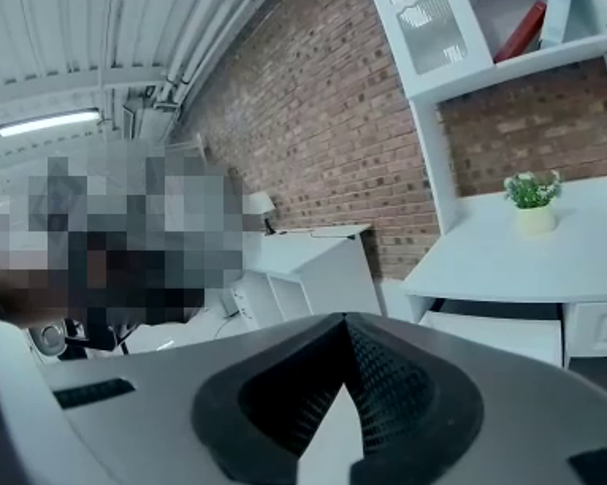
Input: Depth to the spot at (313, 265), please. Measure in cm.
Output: Close to 111.0 cm.
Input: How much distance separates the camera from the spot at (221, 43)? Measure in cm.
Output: It's roughly 179.2 cm from the lens.
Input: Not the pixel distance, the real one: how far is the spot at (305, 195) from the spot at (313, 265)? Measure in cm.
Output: approx 77.6 cm
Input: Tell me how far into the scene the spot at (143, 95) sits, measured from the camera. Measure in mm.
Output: It's roughly 2766 mm from the lens.
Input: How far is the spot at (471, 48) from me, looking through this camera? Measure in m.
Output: Approximately 0.431 m.
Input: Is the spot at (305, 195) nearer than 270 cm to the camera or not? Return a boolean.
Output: true
